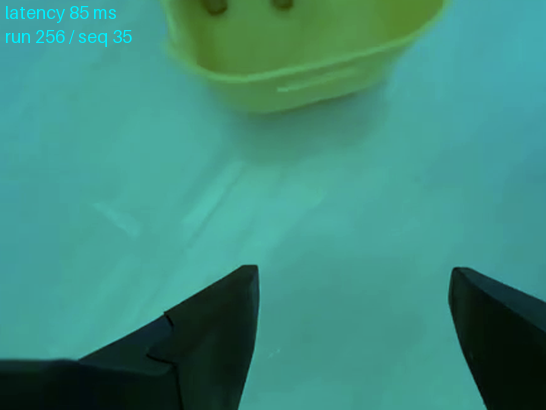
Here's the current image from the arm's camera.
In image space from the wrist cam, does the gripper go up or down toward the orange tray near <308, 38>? Up.
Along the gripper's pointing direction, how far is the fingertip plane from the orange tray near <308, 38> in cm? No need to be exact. Looks like 11cm.
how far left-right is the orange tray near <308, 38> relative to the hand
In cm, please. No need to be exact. Best guess: 1cm left.
